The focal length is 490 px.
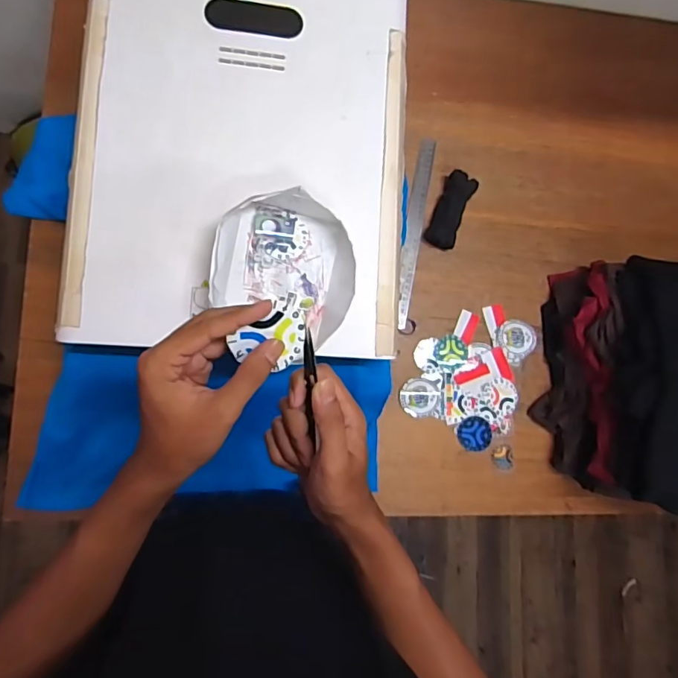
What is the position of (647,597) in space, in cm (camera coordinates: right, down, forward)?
(101.9, 85.6, 175.5)

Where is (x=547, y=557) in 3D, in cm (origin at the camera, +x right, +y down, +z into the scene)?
(66.2, 69.6, 166.1)

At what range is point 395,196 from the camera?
25.06 inches

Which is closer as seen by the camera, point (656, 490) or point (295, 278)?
point (295, 278)

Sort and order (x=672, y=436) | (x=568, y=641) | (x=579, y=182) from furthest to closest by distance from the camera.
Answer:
1. (x=568, y=641)
2. (x=579, y=182)
3. (x=672, y=436)

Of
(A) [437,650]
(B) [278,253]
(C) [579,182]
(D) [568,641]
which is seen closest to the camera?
(A) [437,650]

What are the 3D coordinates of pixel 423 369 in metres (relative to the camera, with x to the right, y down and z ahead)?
(0.132, 0.046, 0.800)

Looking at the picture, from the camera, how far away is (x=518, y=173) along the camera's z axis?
865 millimetres

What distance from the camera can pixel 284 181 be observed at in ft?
1.963

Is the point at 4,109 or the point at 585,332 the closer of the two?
the point at 585,332

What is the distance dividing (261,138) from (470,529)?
1.418m

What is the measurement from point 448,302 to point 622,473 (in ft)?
1.105

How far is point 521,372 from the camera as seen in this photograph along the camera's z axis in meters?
0.828

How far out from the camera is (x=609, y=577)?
1724 mm

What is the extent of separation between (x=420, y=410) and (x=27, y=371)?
0.579 metres

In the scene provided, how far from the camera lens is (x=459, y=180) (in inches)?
32.00

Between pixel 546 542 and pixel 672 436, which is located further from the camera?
pixel 546 542

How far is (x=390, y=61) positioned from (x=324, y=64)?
0.293ft

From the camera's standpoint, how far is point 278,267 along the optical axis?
0.582 metres

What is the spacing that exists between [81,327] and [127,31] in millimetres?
365

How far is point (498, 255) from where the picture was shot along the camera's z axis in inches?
32.88

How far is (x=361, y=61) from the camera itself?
627mm

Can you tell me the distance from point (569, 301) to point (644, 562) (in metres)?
1.388
